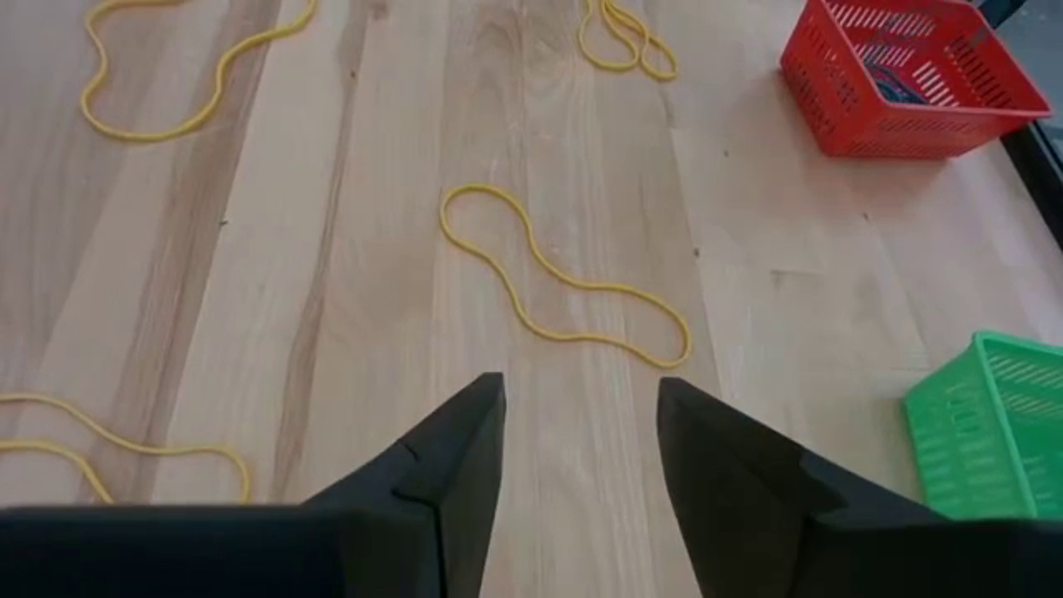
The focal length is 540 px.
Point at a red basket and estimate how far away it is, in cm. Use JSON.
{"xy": [927, 40], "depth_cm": 41.2}
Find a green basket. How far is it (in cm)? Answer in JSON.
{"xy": [984, 406], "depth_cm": 23.3}
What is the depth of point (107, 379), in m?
0.199
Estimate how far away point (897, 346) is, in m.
0.305
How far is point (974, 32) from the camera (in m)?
0.390
